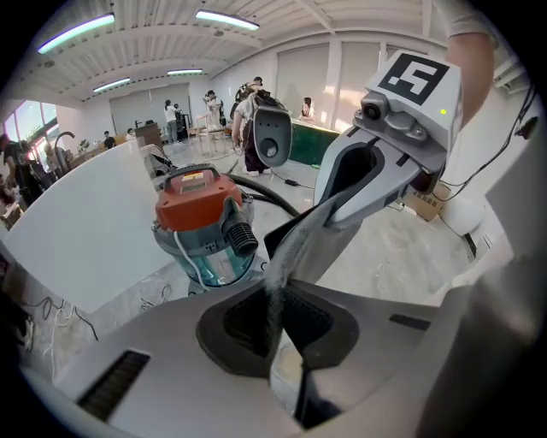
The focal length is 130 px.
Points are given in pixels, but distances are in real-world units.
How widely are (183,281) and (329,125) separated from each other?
335.3 cm

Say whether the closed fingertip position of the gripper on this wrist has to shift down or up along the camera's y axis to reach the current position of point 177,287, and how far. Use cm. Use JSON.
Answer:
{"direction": "down", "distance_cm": 26.7}

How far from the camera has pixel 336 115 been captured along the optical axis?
7.219ft

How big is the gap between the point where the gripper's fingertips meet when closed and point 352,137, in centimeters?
15.8

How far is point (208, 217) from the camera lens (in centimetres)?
25.2

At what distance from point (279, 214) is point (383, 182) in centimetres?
84.3

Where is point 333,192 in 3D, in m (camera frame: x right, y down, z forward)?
(0.062, -0.025, 0.121)

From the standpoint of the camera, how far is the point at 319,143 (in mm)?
1594

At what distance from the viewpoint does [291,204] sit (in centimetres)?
105.0

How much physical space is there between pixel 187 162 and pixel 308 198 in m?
1.923

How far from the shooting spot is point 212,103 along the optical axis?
287.2 cm

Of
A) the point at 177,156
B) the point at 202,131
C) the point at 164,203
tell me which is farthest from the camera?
the point at 177,156

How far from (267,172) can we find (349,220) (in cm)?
154.2

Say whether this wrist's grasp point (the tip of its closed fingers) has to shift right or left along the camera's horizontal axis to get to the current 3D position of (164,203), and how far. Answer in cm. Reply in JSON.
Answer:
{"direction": "left", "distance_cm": 23.1}

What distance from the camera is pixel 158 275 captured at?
19.34 inches

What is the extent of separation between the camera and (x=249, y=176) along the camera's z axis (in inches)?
55.21

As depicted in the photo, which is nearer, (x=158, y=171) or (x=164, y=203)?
(x=164, y=203)

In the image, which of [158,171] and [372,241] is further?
[158,171]

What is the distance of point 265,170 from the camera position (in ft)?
5.129

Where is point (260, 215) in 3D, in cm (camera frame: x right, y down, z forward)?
(-8.6, -1.5, 90.2)

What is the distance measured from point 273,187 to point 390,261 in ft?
3.657

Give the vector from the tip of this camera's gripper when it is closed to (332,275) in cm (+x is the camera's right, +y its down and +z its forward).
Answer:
(29.4, 23.6, 47.0)

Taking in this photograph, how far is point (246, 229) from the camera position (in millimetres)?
237

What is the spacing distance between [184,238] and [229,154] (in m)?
2.192

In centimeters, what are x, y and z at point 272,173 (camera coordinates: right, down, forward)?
(-0.3, -53.6, 152.3)

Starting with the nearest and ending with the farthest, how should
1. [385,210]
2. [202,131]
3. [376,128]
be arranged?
[376,128] < [385,210] < [202,131]

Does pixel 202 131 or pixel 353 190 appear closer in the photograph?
pixel 353 190
